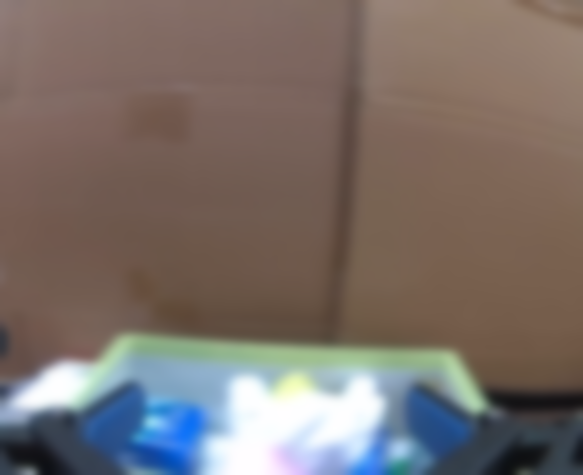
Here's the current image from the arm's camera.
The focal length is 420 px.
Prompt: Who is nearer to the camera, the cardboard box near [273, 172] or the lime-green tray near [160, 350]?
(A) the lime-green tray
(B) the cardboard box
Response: A

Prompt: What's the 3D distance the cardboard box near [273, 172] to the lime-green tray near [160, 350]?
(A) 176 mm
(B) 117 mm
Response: A

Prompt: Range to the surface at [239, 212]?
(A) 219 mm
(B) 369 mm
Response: B

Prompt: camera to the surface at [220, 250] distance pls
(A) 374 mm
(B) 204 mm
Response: A

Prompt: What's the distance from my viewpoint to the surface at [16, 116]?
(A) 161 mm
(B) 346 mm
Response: B

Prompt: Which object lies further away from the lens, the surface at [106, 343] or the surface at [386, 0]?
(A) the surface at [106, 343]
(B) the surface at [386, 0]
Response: A

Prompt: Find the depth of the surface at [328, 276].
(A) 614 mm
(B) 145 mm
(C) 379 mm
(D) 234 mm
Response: C

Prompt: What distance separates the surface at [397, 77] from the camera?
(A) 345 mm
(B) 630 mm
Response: A

